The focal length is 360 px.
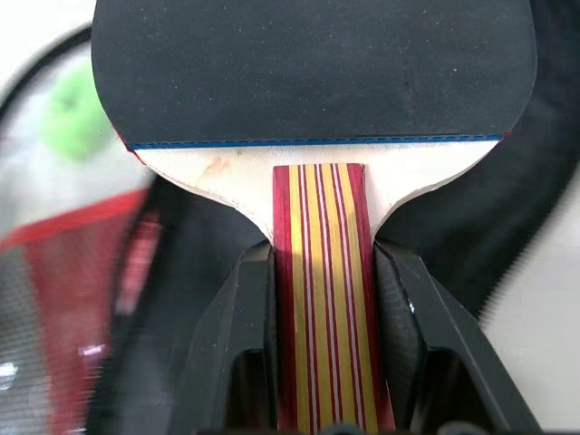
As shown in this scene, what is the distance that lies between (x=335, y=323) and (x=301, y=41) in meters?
0.083

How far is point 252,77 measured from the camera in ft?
0.351

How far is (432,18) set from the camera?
0.107 metres

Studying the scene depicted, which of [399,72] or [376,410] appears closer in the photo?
[376,410]

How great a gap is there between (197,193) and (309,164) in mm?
34

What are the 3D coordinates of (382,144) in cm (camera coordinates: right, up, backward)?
(2.8, 2.1, -10.3)

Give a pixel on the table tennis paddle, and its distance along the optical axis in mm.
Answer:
[313, 63], 107 mm

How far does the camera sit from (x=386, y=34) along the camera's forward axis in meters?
0.108

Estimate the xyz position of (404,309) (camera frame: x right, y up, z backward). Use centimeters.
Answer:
(2.2, -1.7, -6.6)

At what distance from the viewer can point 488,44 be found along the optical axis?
107 millimetres

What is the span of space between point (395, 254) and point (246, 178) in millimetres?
46

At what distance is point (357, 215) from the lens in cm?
8.9

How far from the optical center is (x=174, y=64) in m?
0.108

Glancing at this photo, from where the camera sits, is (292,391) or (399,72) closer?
(292,391)

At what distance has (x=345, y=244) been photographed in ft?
0.276

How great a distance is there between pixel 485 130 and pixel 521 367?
7.3 centimetres

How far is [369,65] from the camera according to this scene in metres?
0.107
